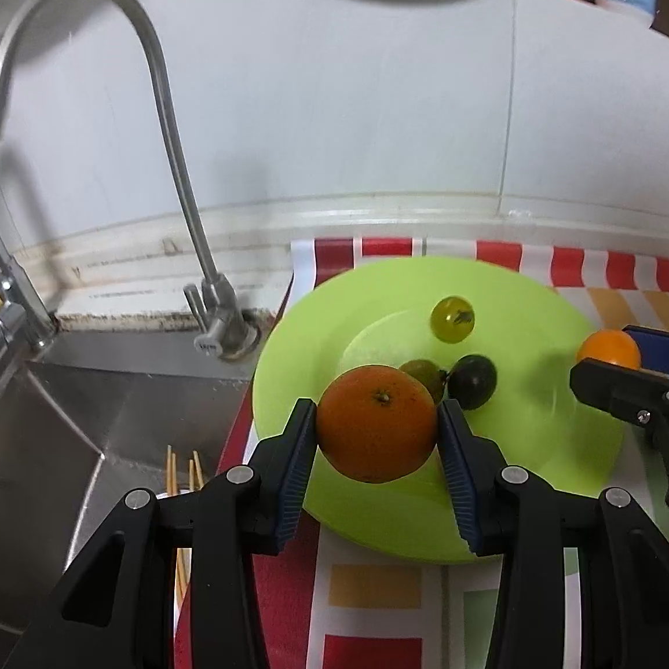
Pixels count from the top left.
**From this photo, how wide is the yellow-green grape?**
Close to 3.0 cm.

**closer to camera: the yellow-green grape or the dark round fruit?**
The dark round fruit, I think.

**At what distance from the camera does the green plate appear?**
Depth: 16.5 cm.

